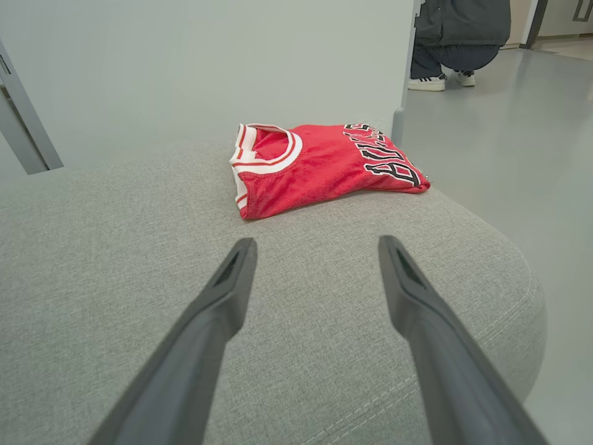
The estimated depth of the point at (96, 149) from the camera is 28.4 in.
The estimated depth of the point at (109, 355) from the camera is 7.9 in.
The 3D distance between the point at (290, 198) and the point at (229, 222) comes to 2.6 in.
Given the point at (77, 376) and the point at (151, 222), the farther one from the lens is the point at (151, 222).
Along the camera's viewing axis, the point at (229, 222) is 11.8 in out.
